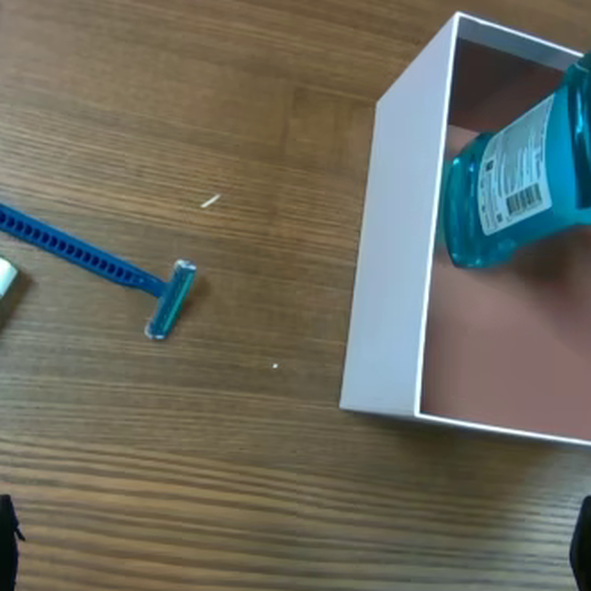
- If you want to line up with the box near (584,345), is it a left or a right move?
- Right.
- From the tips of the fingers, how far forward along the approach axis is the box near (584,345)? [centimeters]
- Roughly 26.0 cm.
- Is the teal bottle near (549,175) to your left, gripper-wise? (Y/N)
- N.
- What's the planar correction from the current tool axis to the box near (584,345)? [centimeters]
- Right by 18.8 cm, then down by 10.9 cm.
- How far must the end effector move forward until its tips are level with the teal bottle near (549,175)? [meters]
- Roughly 0.194 m.
